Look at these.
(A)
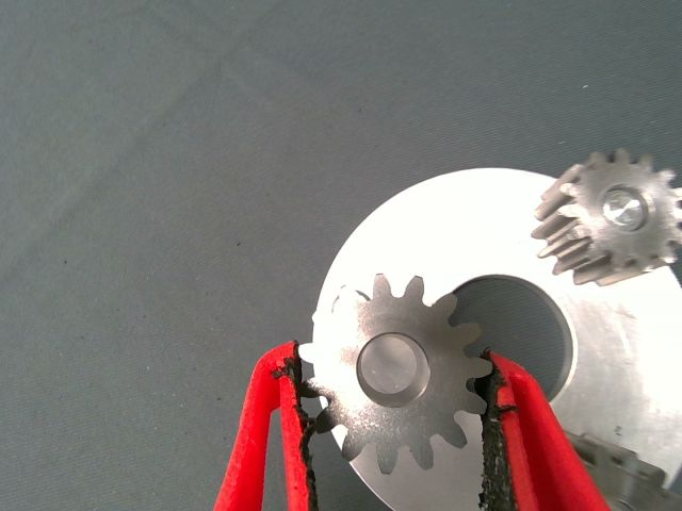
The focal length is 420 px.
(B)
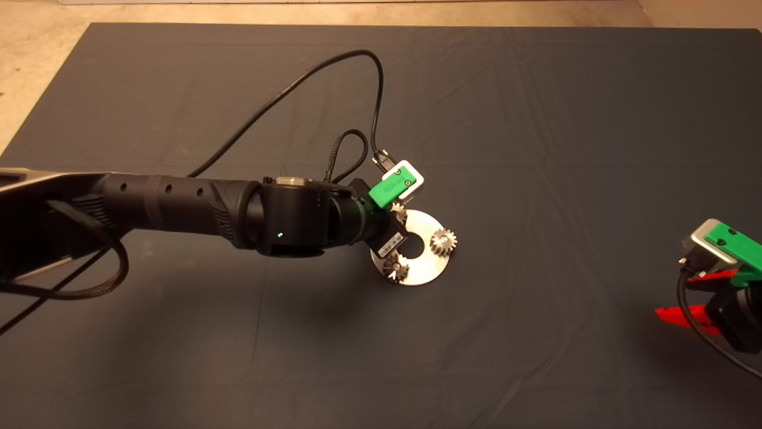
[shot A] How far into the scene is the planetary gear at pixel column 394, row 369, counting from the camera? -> Around 8.4 centimetres
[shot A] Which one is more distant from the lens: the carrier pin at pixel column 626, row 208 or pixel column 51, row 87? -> Pixel column 51, row 87
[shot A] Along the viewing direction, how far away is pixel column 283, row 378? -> Around 8.3 centimetres
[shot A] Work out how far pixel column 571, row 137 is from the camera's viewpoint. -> Around 16.9 centimetres
